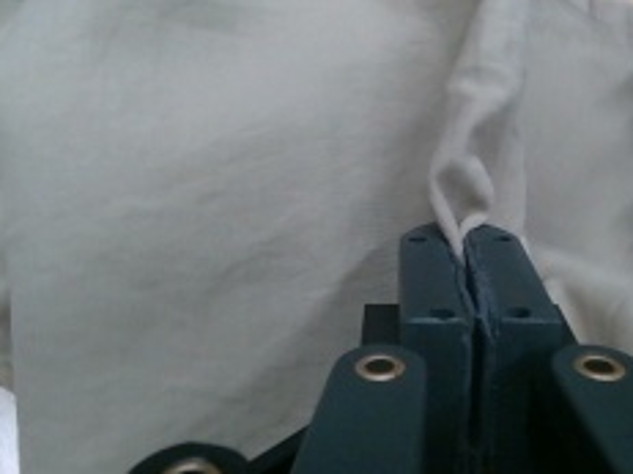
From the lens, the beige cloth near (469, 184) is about 12 cm away.
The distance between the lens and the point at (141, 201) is 14 cm.
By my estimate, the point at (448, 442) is 8 cm from the camera.
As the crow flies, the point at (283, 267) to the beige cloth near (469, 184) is 5 cm.
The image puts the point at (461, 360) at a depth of 8 cm.
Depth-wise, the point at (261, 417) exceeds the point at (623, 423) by 6 cm.
